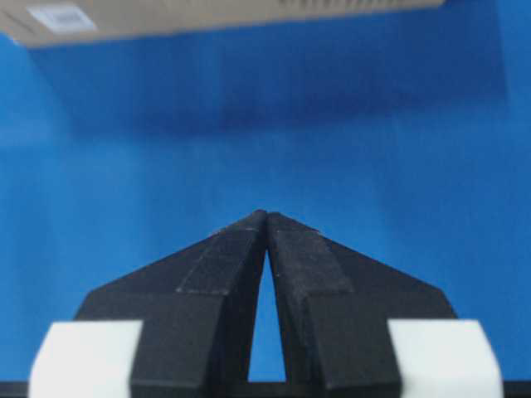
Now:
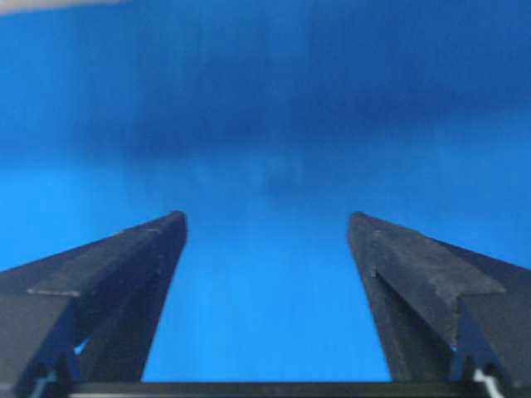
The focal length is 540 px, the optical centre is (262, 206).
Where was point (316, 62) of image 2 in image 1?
[312, 71]
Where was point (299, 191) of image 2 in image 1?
[301, 164]
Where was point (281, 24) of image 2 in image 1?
[287, 44]
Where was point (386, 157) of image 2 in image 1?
[365, 139]
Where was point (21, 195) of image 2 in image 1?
[93, 167]
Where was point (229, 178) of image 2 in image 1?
[249, 155]
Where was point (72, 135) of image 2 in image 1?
[134, 123]
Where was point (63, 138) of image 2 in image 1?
[127, 125]
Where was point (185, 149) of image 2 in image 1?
[217, 133]
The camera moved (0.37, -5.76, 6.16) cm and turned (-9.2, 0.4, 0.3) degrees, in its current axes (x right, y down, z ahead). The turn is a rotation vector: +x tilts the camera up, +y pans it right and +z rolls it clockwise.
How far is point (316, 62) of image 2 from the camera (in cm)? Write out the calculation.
Match in image 1: (312, 71)
Lens distortion: small
With the camera's turn undone = (312, 71) rotated by (9.2, -0.4, -0.3) degrees = (310, -26)
Disparity in y = -26 - 62 = -88 px
Pixels from centre = -26 - 206 = -232 px
Depth = (focal length × move down - pixels from centre × move ahead) / disparity = (540 × (-5.76) - (-232) × 6.16) / (-88) = (-3110.4 - (-1429.12)) / (-88) = -1681.28 / (-88) = 19.1 cm
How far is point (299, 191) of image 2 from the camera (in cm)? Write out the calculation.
Match in image 1: (301, 164)
Lens distortion: small
With the camera's turn undone = (301, 164) rotated by (9.2, -0.4, -0.3) degrees = (298, 75)
Disparity in y = 75 - 191 = -116 px
Pixels from centre = 75 - 206 = -131 px
Depth = (focal length × move down - pixels from centre × move ahead) / disparity = (540 × (-5.76) - (-131) × 6.16) / (-116) = (-3110.4 - (-806.96)) / (-116) = -2303.44 / (-116) = 19.9 cm
